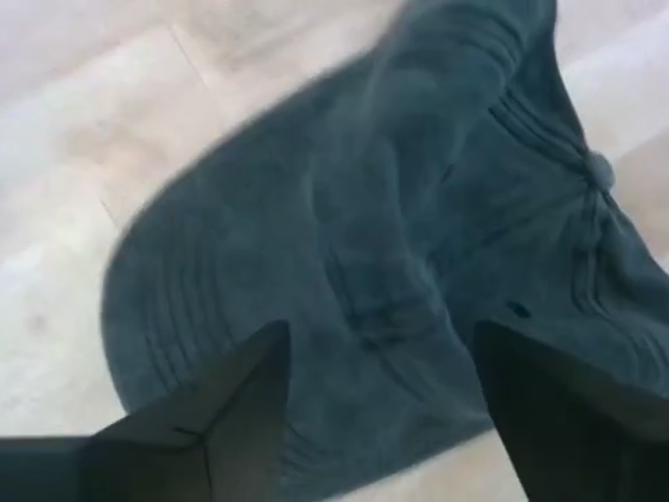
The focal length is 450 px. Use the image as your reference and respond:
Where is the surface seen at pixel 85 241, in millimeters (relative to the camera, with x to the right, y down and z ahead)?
(-96, -4, 172)

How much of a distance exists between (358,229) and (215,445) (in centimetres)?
11.8

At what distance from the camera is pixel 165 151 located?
0.571ft

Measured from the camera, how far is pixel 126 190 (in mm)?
173

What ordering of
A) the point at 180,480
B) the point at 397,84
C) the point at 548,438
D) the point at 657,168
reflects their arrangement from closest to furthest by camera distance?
the point at 180,480, the point at 548,438, the point at 397,84, the point at 657,168

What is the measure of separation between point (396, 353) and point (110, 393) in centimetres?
11.3

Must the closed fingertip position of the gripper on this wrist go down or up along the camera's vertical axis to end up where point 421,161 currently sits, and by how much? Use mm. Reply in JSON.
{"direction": "up", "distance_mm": 54}

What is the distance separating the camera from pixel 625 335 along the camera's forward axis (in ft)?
0.590

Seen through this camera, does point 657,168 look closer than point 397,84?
No

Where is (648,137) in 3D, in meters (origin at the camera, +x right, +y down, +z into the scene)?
(0.138, -0.050, 0.196)

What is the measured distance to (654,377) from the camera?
0.575 ft

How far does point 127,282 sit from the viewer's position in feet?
0.569

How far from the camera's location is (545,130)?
7.20 inches

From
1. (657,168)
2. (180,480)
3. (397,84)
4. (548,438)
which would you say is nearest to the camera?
(180,480)

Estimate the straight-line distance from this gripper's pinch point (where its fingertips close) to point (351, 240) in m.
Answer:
0.067

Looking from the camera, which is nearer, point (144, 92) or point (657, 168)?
point (144, 92)

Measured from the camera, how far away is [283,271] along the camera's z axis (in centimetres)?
17.6

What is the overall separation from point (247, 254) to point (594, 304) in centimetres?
14.3

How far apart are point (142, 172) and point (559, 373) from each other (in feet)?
0.516

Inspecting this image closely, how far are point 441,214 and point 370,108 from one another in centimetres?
4.9

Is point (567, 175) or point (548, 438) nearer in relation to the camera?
point (548, 438)

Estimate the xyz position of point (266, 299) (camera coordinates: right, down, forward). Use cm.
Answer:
(-2.6, 1.9, 17.6)

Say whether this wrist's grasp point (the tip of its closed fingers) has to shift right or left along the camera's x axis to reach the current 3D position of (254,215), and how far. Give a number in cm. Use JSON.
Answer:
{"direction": "left", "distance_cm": 4.1}

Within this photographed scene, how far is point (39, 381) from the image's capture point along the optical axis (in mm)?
173

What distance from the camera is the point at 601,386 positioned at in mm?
70

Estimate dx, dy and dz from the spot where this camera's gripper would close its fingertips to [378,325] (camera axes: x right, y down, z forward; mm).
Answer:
(6, 8, 63)

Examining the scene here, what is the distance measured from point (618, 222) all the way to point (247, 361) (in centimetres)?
17.2
